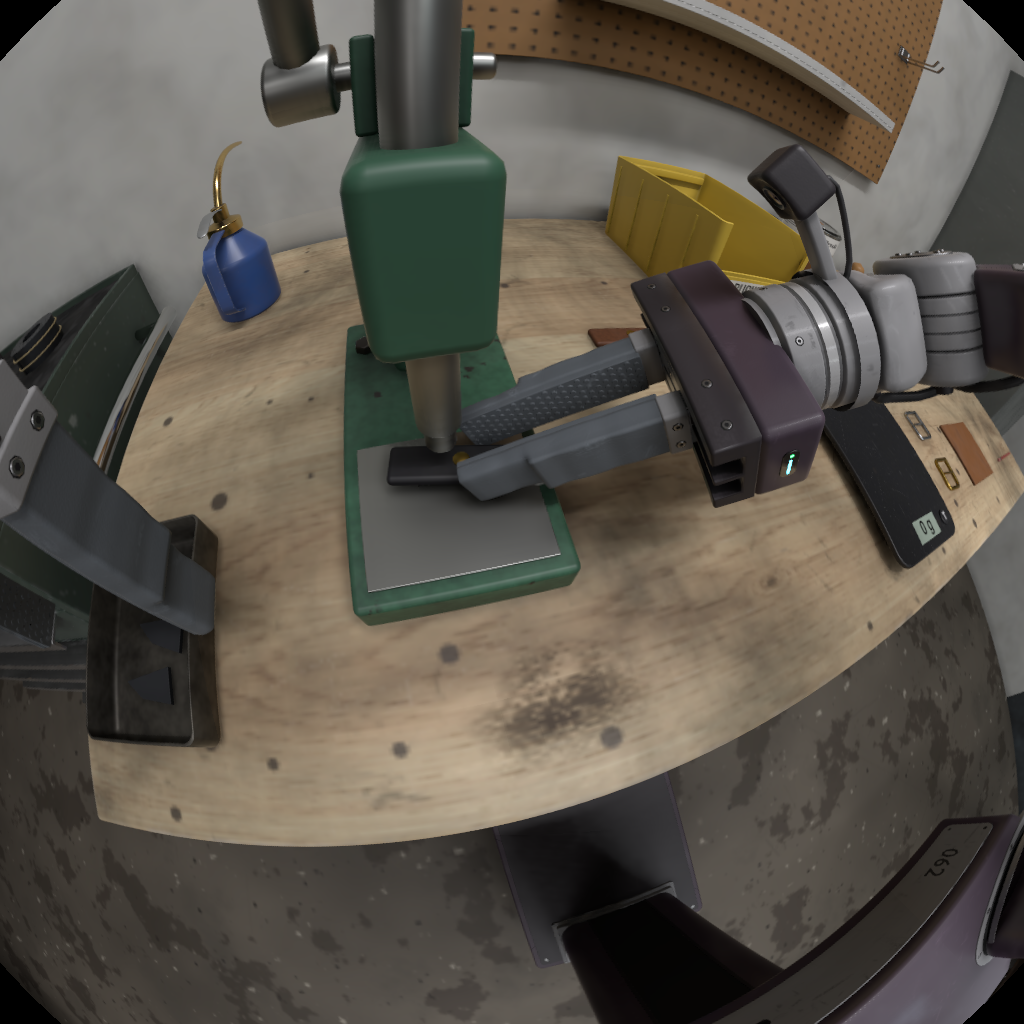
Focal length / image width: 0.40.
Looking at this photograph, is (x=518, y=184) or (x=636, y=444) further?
(x=518, y=184)

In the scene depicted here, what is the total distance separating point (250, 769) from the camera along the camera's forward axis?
163 mm

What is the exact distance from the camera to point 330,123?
0.30 meters

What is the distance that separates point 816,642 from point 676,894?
0.84m

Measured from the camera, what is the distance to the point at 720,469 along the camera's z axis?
0.478 ft

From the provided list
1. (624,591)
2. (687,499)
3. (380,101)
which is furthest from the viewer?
(687,499)

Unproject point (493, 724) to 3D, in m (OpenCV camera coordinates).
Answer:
(-0.010, 0.109, 0.192)

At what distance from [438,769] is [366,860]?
1024 mm

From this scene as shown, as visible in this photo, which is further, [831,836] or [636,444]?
[831,836]

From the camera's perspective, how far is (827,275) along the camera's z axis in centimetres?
11.5

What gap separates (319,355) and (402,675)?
27.7 cm

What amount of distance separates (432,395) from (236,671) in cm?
19.2

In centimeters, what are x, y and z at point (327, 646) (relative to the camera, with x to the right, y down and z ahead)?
(-10.2, 7.5, 20.4)

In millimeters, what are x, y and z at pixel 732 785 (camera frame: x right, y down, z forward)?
(643, 797, 892)

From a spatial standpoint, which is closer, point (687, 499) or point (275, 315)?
point (687, 499)

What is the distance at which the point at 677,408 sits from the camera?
151mm

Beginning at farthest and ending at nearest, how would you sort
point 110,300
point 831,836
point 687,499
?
point 831,836 > point 110,300 > point 687,499

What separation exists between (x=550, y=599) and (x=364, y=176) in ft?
0.69

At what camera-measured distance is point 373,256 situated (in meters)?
0.09

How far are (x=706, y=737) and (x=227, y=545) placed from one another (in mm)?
319

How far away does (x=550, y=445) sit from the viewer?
0.571ft

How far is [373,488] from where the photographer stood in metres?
0.22

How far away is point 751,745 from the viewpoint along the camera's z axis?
951 mm
